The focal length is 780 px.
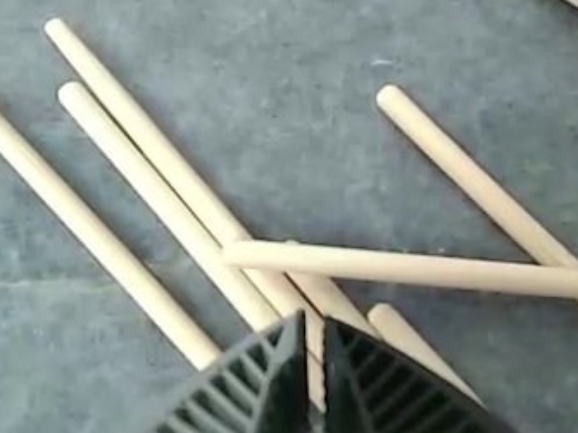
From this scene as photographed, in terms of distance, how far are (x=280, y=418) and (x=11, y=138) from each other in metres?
0.089

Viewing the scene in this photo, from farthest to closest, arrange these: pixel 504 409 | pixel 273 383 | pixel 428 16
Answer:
pixel 428 16
pixel 504 409
pixel 273 383

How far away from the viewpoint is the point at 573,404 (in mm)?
140

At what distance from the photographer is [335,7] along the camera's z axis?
166 millimetres

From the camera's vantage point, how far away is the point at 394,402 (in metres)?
0.100

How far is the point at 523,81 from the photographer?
0.157 metres

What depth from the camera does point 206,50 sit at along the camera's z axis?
0.544ft

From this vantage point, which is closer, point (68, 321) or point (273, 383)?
point (273, 383)

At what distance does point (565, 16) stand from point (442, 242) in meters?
0.056

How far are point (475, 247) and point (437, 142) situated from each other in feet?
0.074

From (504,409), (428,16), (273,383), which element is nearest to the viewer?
(273,383)

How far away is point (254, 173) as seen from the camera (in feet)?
0.518

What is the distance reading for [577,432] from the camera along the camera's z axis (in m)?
0.139

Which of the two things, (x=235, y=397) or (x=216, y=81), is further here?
(x=216, y=81)

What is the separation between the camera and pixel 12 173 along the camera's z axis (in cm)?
16.3

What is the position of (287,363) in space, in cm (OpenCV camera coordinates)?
(0.0, 2.0, 10.9)

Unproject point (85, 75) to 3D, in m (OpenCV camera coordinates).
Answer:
(-0.042, -0.029, 0.166)

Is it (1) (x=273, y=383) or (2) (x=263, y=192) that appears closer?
(1) (x=273, y=383)

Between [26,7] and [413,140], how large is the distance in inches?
3.43

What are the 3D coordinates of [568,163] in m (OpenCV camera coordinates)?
(0.056, -0.011, 0.152)

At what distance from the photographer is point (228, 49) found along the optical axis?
0.166 metres

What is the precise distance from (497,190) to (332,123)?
0.036m

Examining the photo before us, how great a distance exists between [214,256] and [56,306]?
0.104 feet
